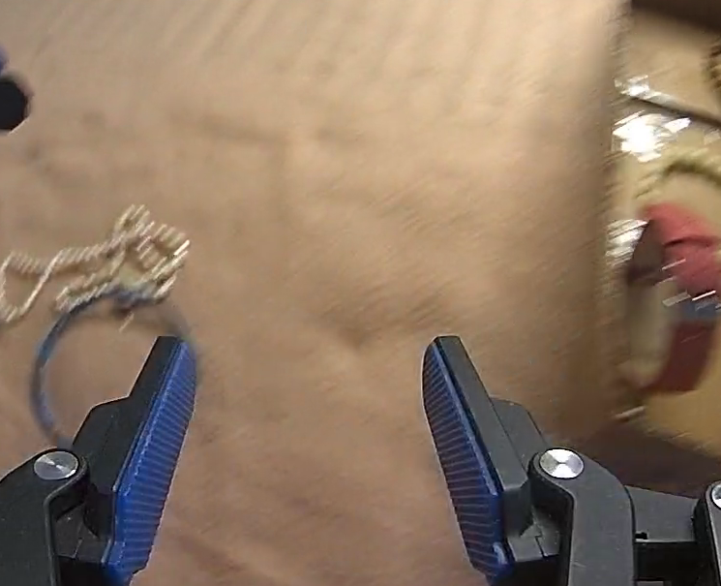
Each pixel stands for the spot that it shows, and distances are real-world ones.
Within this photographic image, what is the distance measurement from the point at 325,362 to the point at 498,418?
12.9 cm

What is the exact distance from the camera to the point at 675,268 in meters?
0.159

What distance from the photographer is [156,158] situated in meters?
0.258

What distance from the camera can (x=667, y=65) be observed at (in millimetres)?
262

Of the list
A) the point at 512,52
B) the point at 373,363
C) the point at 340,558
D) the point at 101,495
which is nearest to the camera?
the point at 101,495

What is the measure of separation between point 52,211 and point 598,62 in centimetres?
28.1

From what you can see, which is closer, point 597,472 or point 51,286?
point 597,472

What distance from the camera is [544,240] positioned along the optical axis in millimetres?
235

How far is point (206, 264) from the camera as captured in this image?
236 millimetres

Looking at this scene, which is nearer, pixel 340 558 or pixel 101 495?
pixel 101 495

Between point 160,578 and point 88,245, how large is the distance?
0.472ft

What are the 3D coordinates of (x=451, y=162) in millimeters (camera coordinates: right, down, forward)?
(40, -56, 251)

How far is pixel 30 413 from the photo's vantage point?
21.3 cm

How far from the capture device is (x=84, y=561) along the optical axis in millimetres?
65

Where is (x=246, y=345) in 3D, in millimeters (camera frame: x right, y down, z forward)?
(-43, 20, 223)

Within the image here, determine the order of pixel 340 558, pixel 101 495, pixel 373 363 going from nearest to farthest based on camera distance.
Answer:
pixel 101 495 < pixel 340 558 < pixel 373 363

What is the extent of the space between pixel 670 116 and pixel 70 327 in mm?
288

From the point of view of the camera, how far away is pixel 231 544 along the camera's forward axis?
0.194m

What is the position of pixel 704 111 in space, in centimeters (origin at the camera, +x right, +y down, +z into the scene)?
(17.2, -8.1, 24.9)

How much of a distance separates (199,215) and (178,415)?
155 mm

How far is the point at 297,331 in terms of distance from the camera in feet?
0.736

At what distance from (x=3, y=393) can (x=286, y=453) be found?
123 mm

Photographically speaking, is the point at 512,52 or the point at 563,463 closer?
the point at 563,463
